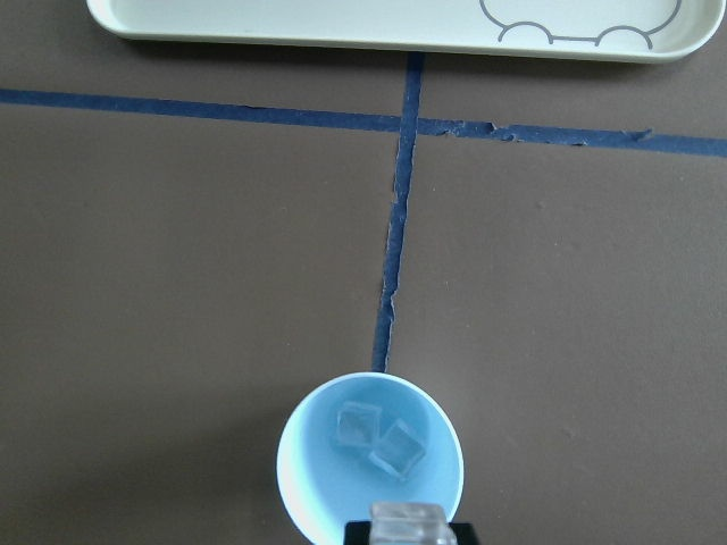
**Question:** I'm wondering whether the ice at (359, 419) is less wide than 0.011 metres.
1. No
2. Yes
**Answer:** 1

